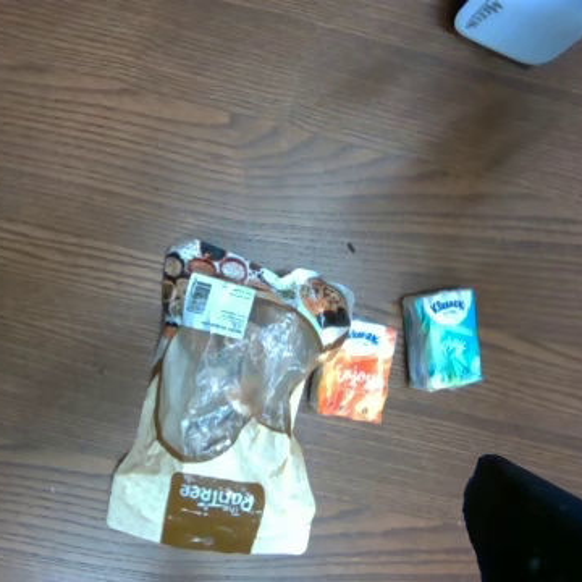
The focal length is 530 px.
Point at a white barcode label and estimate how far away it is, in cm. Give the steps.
Position in the image: (219, 299)
Edges: (186, 298), (247, 314)
Size in pixels = √((247 - 186)² + (314 - 298)²) = 63 px
Actual size ≈ 4.6 cm
Distance = focal length · actual size / size in pixels = 530 · 4.6 / 63 = 38.7 cm
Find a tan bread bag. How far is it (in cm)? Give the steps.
Position in the image: (212, 490)
Edges: (201, 549), (267, 270)
Size in pixels = √((267 - 201)² + (549 - 270)²) = 287 px
Actual size ≈ 20.9 cm
Distance = focal length · actual size / size in pixels = 530 · 20.9 / 287 = 38.6 cm
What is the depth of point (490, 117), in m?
0.431
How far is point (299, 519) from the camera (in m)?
0.390
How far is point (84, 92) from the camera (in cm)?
40.0
